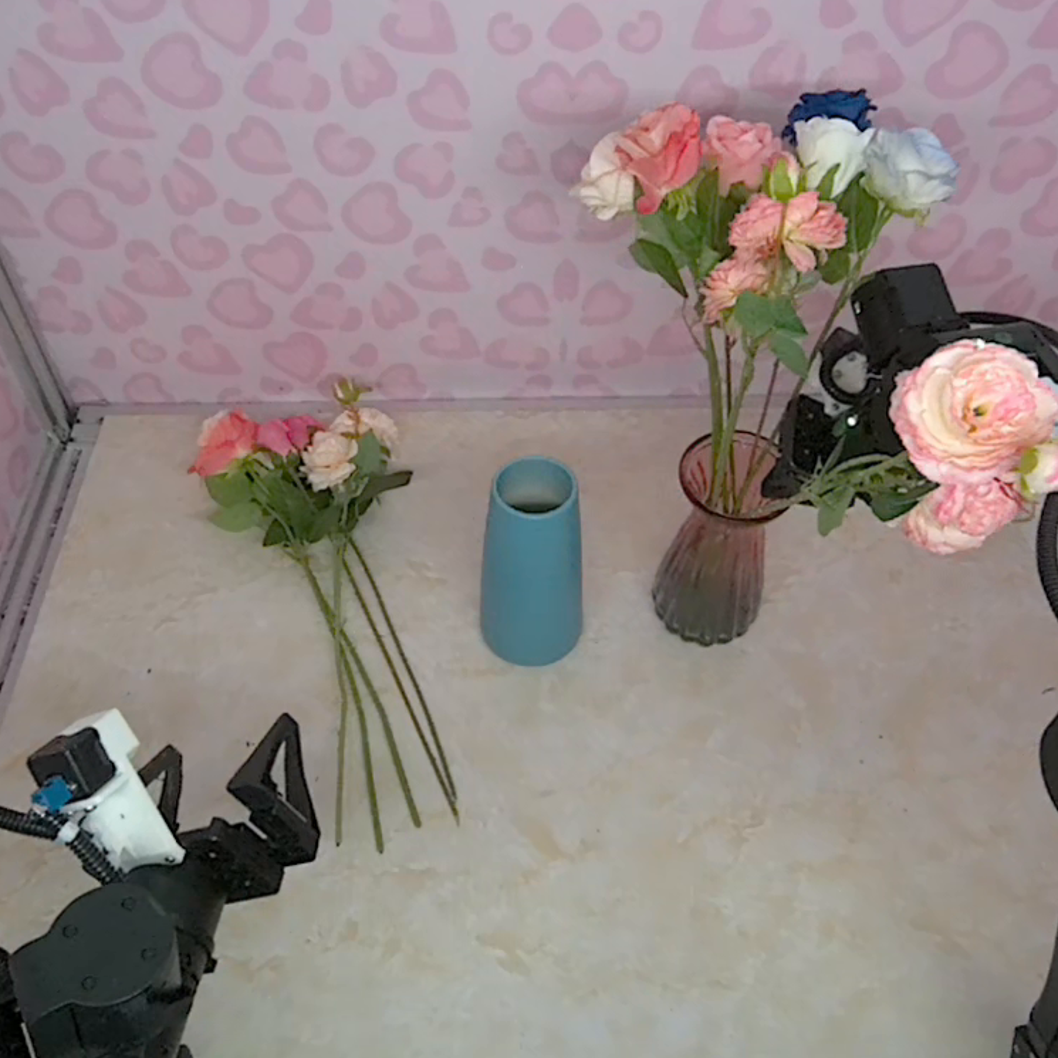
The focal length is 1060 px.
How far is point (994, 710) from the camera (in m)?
0.987
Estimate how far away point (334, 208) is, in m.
1.070
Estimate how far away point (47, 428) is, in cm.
125.9
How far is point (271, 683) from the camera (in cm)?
100.5
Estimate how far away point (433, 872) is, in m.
0.891
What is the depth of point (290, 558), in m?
1.081
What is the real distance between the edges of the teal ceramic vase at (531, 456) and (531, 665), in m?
0.231
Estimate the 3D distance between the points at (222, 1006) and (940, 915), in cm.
58.1
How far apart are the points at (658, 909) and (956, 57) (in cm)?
78.9
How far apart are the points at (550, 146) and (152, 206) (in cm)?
40.2
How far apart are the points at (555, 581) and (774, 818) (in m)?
0.278
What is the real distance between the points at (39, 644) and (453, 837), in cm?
46.1
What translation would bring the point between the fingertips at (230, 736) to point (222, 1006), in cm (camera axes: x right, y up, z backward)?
-4.4, -24.2, -14.1
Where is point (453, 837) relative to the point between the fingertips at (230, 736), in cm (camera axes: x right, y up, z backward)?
13.2, -13.6, -22.2
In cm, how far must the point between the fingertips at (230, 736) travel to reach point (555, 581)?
34.5
